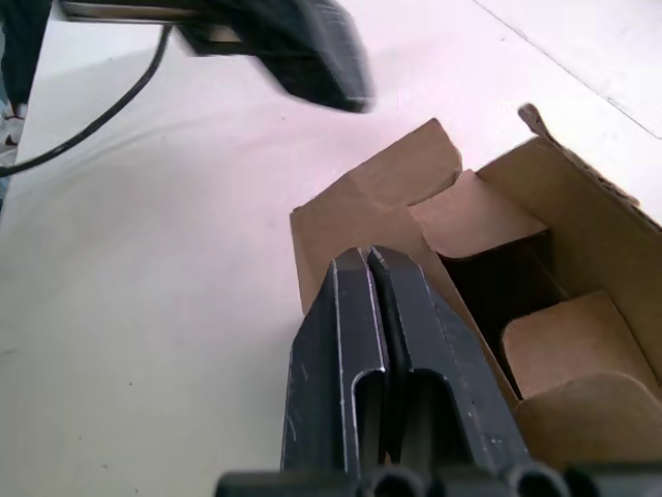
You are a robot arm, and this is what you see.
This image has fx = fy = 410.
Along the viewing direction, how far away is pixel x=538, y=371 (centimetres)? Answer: 8.5 centimeters
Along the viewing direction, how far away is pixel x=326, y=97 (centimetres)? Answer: 12.8 centimeters
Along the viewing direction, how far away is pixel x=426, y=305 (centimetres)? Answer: 7.0 centimeters
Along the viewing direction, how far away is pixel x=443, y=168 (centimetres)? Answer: 11.9 centimeters
